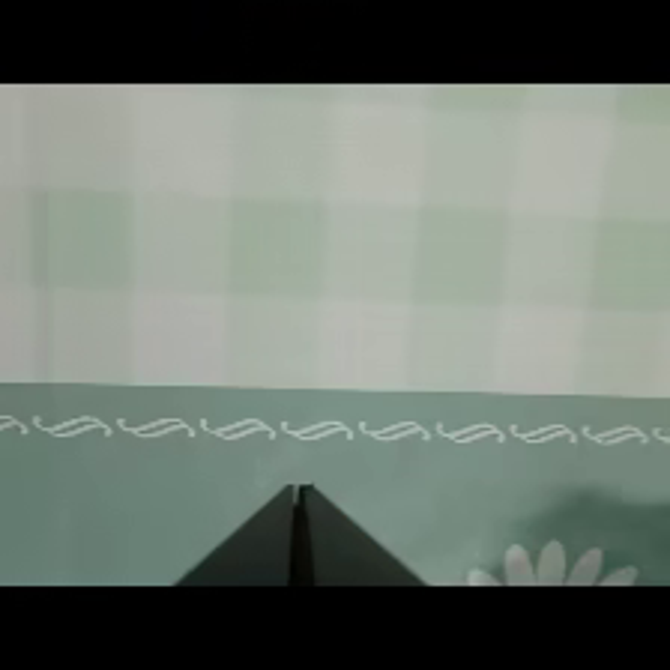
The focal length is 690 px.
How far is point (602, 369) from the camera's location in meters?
0.336

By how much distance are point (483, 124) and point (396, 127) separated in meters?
0.039

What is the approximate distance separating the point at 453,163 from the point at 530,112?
4.0 centimetres

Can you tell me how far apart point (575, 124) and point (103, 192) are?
0.688 ft

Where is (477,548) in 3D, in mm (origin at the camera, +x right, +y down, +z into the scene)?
(94, 89, 347)

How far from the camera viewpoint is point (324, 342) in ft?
1.033

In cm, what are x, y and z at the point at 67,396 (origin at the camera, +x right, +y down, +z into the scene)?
(-10.0, 1.1, 30.5)

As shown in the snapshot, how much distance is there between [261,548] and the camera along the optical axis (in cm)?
14.9

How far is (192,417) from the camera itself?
315mm

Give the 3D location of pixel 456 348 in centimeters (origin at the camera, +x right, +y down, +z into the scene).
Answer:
(7.8, -1.1, 32.2)

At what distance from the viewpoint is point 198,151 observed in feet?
0.949

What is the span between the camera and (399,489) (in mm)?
336

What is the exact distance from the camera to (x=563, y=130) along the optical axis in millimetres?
307

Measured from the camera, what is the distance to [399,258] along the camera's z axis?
1.021 ft

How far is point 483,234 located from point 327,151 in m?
0.081

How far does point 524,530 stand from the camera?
34.9cm

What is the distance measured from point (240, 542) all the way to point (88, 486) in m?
0.184

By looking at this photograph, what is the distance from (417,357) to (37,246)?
0.175 m
